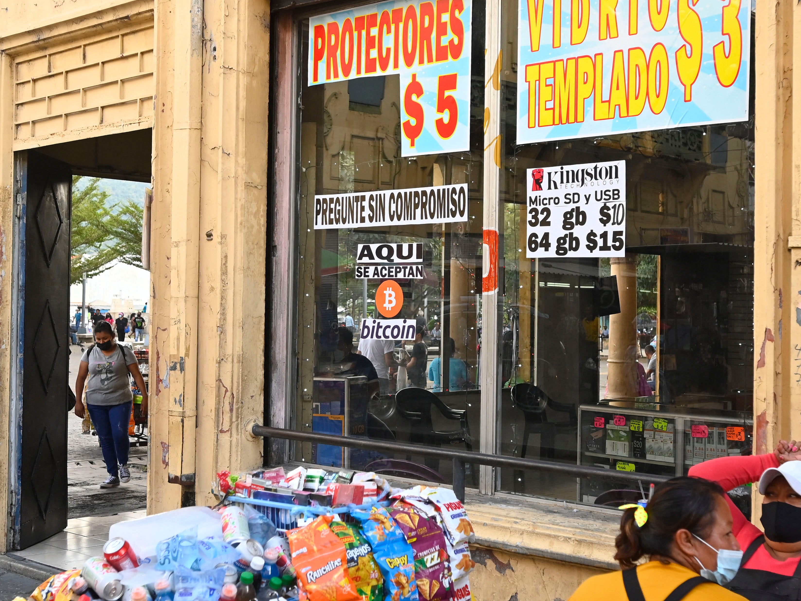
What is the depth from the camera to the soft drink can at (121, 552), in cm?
337.9
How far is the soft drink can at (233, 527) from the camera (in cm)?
372.5
